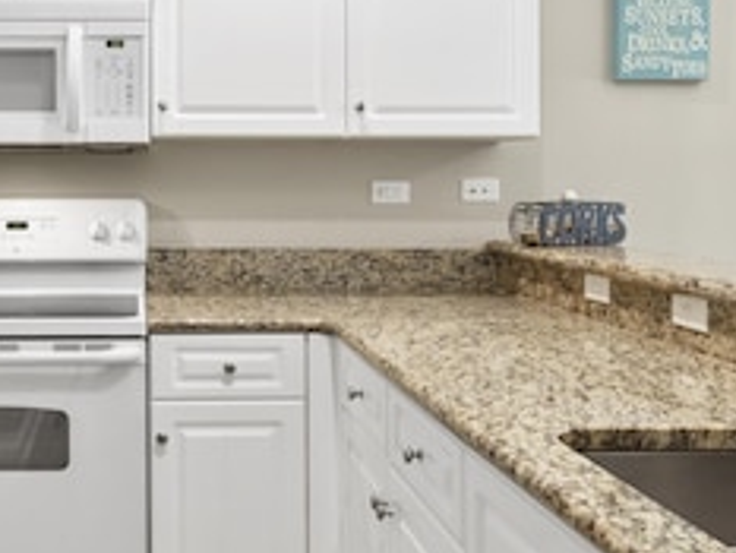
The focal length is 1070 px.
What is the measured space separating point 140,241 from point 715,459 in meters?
1.85

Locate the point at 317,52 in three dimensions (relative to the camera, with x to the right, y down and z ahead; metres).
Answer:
(-0.14, -0.61, 2.89)

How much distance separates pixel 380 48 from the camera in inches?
115

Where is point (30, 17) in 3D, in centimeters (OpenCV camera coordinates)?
(-88, -68, 264)

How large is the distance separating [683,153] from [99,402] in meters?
2.00

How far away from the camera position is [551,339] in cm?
236

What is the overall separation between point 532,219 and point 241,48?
0.97 m

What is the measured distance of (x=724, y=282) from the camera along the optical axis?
218 centimetres

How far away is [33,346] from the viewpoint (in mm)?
2453

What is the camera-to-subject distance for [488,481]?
153 centimetres

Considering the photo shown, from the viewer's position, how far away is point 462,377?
1.88 metres

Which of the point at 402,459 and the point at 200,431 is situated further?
the point at 200,431

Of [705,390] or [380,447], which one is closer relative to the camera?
[705,390]

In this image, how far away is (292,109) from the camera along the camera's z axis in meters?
2.90

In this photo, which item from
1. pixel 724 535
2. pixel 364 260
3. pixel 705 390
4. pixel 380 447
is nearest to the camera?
pixel 724 535

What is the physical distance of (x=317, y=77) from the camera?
290 centimetres

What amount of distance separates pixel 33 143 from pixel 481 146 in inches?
54.3

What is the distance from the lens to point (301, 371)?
8.69ft

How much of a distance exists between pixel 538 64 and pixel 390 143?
47 centimetres

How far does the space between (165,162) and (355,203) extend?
1.93ft

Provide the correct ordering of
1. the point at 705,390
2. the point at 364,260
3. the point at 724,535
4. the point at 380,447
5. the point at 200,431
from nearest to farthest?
the point at 724,535
the point at 705,390
the point at 380,447
the point at 200,431
the point at 364,260

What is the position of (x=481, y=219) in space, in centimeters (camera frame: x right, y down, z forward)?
(33, -18, 339)

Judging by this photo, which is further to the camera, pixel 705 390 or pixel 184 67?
pixel 184 67
